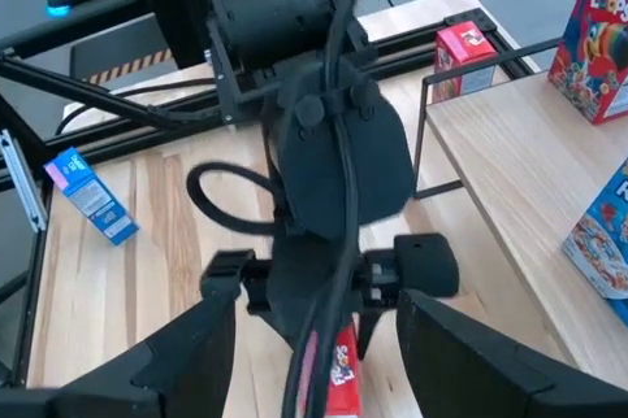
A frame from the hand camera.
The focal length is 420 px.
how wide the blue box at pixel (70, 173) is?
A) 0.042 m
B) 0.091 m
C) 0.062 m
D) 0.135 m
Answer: A)
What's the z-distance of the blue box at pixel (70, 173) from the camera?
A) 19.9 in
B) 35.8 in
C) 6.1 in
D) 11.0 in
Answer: A)
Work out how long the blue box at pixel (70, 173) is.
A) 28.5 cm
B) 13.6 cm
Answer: B)
